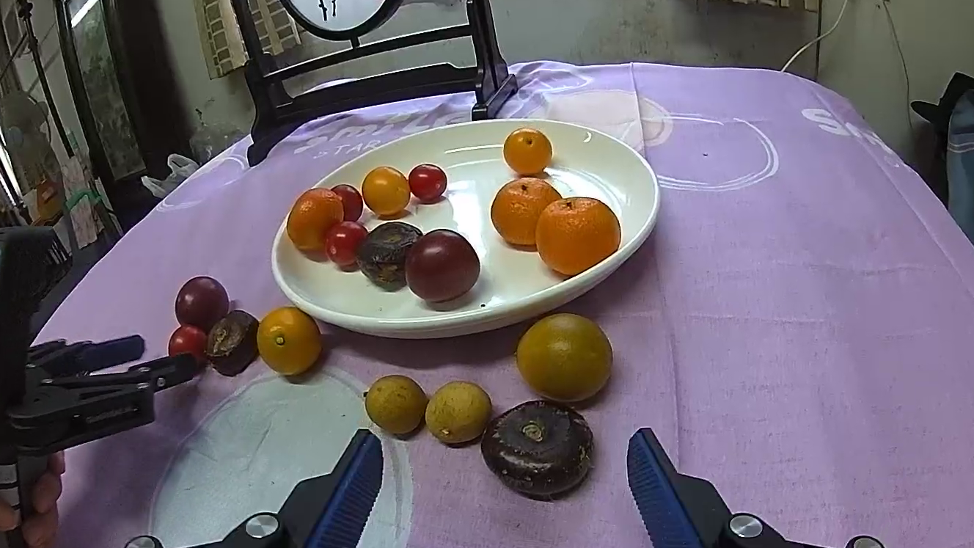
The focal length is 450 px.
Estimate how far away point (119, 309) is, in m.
0.323
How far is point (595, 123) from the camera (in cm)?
39.8
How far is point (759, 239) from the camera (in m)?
0.248
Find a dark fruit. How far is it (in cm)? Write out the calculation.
Position in the image: (538, 444)
Opposite edges: (498, 475), (586, 422)
Apparent size = sqrt((586 - 498)^2 + (475 - 422)^2) = 103 px
Real size ≈ 3.9 cm
Distance = focal length * real size / apparent size = 450 * 3.9 / 103 = 17.0 cm
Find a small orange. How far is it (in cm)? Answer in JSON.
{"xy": [526, 150], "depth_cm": 30.8}
